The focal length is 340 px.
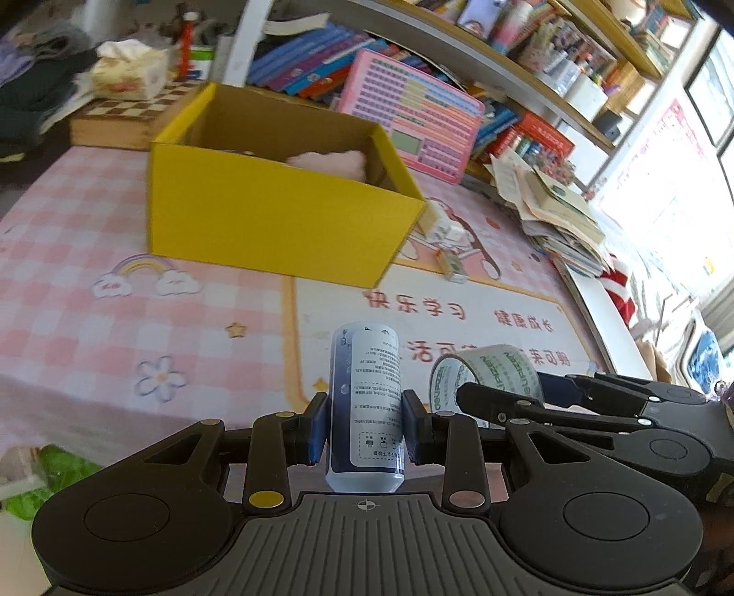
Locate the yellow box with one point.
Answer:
(275, 216)

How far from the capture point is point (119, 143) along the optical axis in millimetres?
349

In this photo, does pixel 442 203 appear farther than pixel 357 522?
Yes

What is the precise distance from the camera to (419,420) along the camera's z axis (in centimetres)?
10.7

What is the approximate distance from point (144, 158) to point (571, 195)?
34.96 inches

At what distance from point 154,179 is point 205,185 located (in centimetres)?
4.5

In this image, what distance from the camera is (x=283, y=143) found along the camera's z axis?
1.369 ft

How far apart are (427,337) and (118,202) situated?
38.6 cm

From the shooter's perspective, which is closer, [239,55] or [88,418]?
[88,418]

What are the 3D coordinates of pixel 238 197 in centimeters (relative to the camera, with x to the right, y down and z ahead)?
(-10.5, -9.7, 25.4)

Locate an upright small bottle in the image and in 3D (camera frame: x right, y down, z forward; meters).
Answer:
[367, 403], at (0.000, 0.034, 0.131)

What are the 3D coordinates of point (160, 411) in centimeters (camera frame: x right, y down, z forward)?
(-14.5, 6.7, 20.3)

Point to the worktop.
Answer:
(69, 330)

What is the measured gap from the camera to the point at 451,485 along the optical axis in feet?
0.211

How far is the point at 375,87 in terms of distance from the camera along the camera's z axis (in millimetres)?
581

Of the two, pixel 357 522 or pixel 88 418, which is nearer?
pixel 357 522

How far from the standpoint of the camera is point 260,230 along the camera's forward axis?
286 millimetres

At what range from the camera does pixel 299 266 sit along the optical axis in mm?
328

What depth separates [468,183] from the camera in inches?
30.33

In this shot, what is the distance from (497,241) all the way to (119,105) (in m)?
0.716
